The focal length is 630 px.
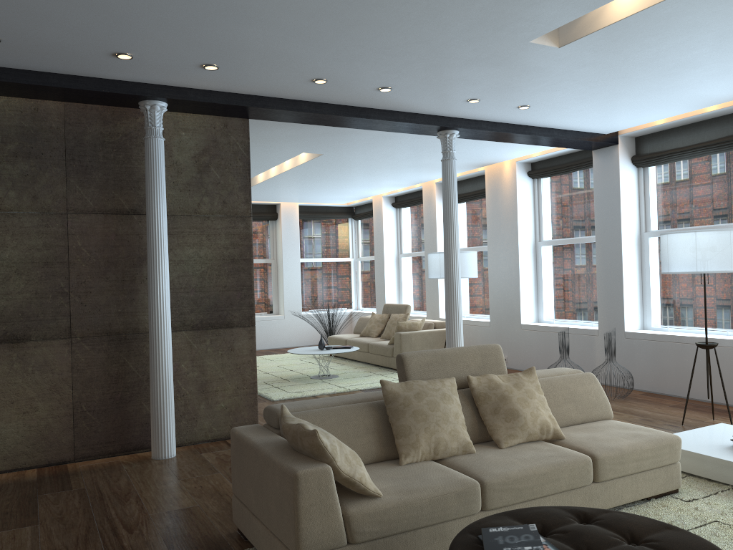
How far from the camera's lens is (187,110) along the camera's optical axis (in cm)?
546

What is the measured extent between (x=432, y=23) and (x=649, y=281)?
16.2ft

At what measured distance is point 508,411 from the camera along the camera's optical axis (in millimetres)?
3813

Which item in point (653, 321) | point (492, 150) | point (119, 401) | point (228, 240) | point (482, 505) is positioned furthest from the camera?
point (492, 150)

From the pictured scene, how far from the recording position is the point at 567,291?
874cm

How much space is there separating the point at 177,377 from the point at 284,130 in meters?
2.82

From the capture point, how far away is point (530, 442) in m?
3.82

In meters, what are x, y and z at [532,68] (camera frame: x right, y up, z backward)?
(1.29, 1.61, -4.94)

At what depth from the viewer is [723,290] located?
22.2 feet

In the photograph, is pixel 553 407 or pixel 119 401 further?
pixel 119 401

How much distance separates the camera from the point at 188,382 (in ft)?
18.2

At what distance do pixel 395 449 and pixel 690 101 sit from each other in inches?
184

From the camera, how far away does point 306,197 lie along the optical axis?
12291 mm

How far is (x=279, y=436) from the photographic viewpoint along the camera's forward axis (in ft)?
11.0

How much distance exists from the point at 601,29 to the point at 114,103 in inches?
147

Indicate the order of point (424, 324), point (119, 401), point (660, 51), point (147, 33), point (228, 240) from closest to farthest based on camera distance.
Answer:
point (147, 33), point (660, 51), point (119, 401), point (228, 240), point (424, 324)

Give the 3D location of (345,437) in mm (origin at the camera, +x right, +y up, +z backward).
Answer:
(-115, -885, -3467)

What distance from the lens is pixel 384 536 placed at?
2.92 metres

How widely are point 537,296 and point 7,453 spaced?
22.7ft

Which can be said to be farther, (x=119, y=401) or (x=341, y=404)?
(x=119, y=401)

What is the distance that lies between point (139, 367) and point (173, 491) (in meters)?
1.38

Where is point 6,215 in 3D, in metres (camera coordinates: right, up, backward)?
(-2.78, 0.46, -4.90)

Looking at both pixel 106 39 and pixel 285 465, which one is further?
pixel 106 39
